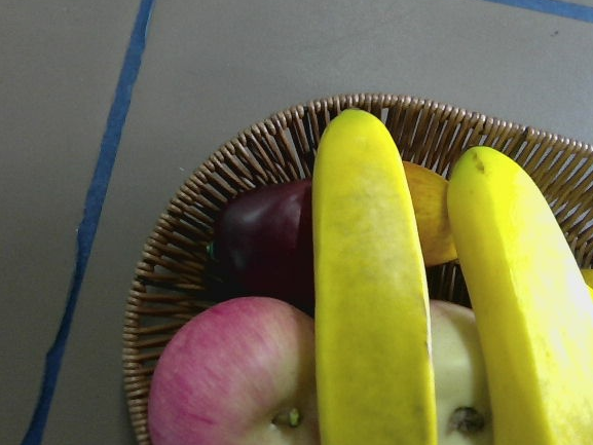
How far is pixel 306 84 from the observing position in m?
0.276

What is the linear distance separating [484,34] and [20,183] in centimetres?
28.3

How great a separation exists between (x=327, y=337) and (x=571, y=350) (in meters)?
0.079

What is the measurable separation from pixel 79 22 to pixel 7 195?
108 millimetres

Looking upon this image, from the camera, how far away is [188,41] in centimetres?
27.6

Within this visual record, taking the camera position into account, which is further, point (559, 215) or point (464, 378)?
point (559, 215)

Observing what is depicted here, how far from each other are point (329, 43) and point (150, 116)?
113 mm

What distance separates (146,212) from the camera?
263mm

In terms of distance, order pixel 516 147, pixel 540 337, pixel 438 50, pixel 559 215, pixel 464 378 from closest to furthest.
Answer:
1. pixel 540 337
2. pixel 464 378
3. pixel 516 147
4. pixel 559 215
5. pixel 438 50

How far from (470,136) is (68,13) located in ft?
0.778

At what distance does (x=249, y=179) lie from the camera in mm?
239

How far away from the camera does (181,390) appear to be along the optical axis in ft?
0.569

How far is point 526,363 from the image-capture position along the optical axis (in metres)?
0.156

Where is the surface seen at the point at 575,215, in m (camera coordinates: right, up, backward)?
(0.150, 0.004, -0.255)

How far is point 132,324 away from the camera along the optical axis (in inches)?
8.45

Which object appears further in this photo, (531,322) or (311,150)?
(311,150)

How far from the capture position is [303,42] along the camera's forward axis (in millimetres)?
279

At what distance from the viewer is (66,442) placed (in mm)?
249

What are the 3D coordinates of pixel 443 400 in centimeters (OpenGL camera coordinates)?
(5.6, -6.7, -18.1)

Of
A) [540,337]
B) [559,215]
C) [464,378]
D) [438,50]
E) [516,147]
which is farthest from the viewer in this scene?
[438,50]

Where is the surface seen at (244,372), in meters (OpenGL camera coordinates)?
(-0.019, -0.053, -0.169)

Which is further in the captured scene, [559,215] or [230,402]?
[559,215]

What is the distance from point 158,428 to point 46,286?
0.121 meters
